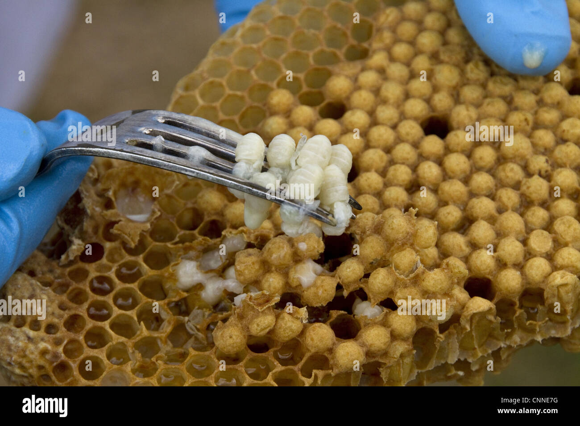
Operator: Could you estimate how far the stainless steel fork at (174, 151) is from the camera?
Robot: 7.9 in
